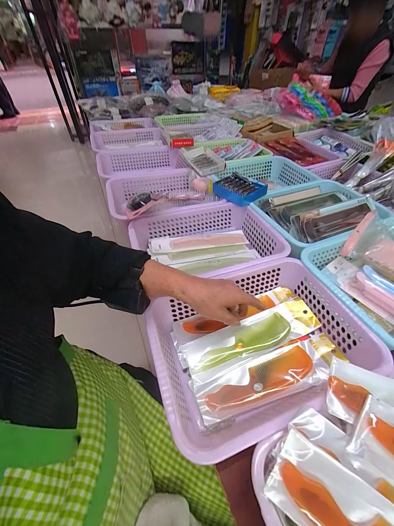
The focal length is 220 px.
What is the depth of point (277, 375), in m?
0.37
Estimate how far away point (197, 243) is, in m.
0.59
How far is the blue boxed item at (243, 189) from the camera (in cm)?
66.0
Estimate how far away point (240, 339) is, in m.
0.41
